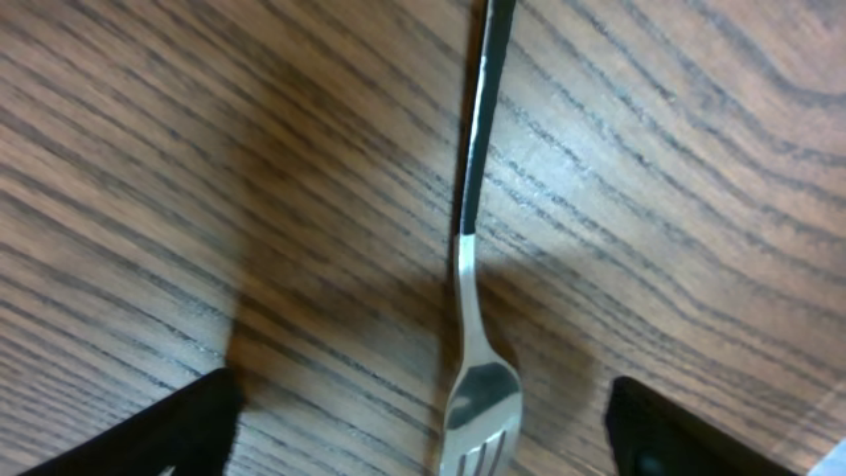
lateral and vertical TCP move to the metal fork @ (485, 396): Right: 15 millimeters; down: 5 millimeters
